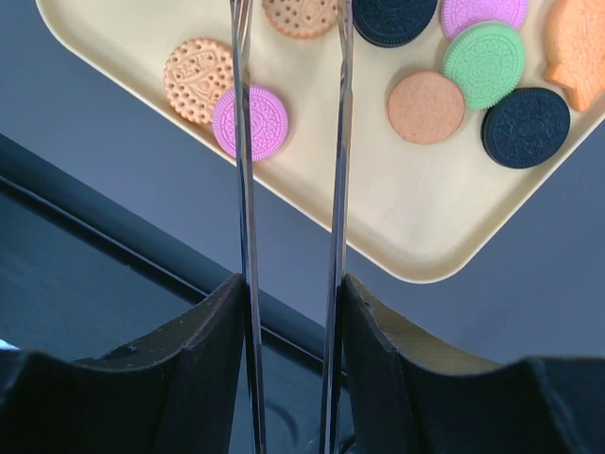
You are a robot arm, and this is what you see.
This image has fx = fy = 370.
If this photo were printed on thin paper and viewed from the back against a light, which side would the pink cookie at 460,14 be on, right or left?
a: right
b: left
b
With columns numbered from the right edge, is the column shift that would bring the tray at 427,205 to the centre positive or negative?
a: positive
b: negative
a
